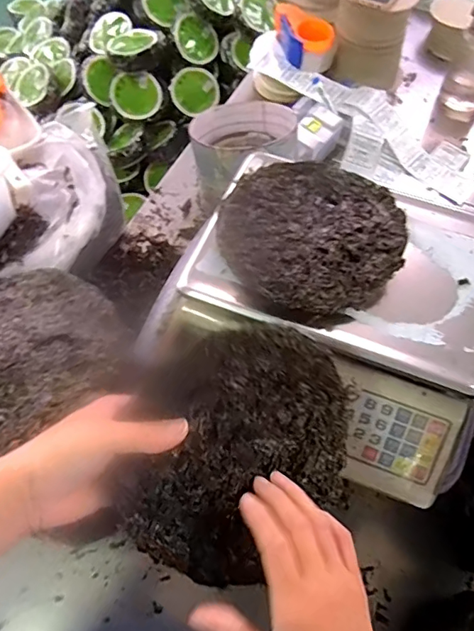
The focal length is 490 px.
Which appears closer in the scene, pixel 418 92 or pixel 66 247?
pixel 66 247

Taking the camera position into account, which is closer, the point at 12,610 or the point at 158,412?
the point at 158,412

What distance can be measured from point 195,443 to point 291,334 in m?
0.106

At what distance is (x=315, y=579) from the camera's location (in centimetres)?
31.7

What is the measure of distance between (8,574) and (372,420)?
522mm

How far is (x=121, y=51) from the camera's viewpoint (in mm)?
1574

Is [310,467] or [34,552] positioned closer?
[310,467]

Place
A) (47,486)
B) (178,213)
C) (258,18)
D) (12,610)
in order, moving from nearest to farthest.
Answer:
(47,486), (12,610), (178,213), (258,18)

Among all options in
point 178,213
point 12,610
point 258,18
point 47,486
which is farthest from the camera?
point 258,18

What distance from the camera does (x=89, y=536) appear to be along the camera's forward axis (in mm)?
672

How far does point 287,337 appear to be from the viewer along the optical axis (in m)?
0.364

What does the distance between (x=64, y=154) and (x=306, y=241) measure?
0.452 m

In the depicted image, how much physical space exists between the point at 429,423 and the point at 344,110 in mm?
748

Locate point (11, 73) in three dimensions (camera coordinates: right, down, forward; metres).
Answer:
(-0.824, -0.886, 1.800)

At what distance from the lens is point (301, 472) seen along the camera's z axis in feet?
1.297

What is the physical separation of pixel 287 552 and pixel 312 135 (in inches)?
32.35

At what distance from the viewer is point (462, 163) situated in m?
1.059

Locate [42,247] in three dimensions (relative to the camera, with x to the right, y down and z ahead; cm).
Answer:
(-28.0, -9.8, 71.0)

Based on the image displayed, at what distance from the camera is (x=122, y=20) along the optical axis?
1695 mm

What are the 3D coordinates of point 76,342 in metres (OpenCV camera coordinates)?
(-0.141, 0.024, 0.435)

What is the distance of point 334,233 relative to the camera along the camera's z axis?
1.758 feet

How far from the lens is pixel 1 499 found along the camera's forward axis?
296 mm

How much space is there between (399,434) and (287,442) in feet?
0.599
